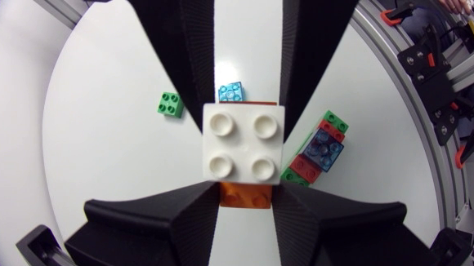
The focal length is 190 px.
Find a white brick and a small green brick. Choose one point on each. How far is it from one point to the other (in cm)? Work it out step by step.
White brick: at (242, 144), depth: about 7.1 cm
Small green brick: at (168, 104), depth: about 24.5 cm
Difference across the image: about 11.4 cm
Depth difference = 24.5 - 7.1 = 17.4 cm
Straight-line distance = sqrt(difference across the image^2 + depth difference^2) = sqrt(11.4^2 + 17.4^2) = 20.8 cm
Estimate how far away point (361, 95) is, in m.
0.226
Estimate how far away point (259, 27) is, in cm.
26.6
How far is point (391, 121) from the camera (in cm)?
21.3
